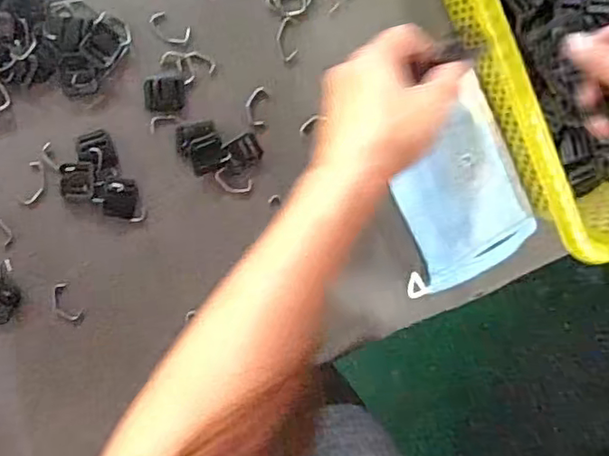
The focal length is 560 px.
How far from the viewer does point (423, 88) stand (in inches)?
12.98

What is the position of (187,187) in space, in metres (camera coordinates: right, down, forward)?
(-0.104, -0.035, 0.483)

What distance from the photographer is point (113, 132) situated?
454 millimetres

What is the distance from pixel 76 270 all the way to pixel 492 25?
390mm

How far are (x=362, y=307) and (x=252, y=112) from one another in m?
0.206

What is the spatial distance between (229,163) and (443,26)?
22.8 cm

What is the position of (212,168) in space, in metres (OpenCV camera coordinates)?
(-0.082, -0.052, 0.485)

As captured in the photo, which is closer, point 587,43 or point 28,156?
point 587,43

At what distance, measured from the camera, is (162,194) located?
0.478 meters

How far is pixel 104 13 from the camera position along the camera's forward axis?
43.3 centimetres

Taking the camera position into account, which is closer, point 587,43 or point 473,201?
point 587,43

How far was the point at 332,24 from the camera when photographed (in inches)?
19.50

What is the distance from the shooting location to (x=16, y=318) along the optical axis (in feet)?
1.530

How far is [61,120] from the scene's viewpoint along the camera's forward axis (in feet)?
1.440

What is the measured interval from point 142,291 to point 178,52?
0.214 metres

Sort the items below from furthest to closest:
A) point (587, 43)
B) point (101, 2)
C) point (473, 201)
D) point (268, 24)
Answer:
point (473, 201)
point (268, 24)
point (101, 2)
point (587, 43)

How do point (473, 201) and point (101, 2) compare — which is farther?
point (473, 201)

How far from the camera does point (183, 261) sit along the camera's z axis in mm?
496

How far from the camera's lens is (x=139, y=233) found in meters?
0.482

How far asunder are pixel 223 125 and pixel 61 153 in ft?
0.471

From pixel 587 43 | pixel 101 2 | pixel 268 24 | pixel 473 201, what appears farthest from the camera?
pixel 473 201

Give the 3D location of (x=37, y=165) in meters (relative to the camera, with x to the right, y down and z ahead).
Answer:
(-0.227, -0.052, 0.441)

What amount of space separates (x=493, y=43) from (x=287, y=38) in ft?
0.530
